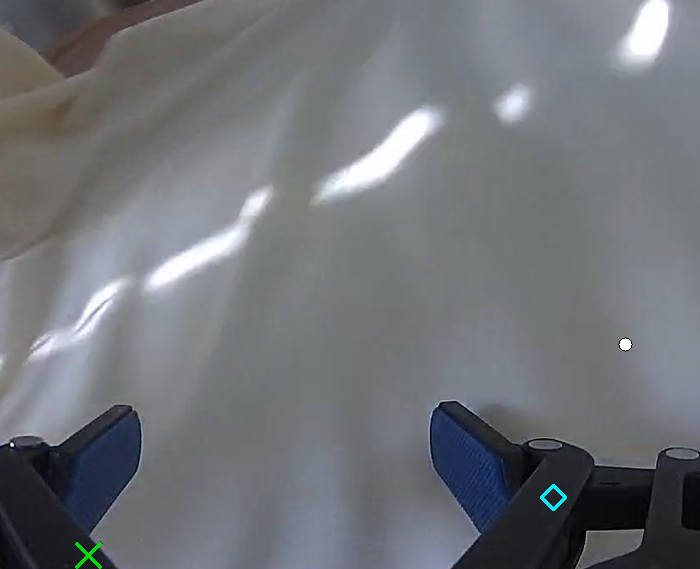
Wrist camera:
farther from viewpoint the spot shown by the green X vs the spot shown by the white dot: the spot shown by the white dot
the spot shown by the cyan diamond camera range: 83 mm
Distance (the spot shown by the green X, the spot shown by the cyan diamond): 62 mm
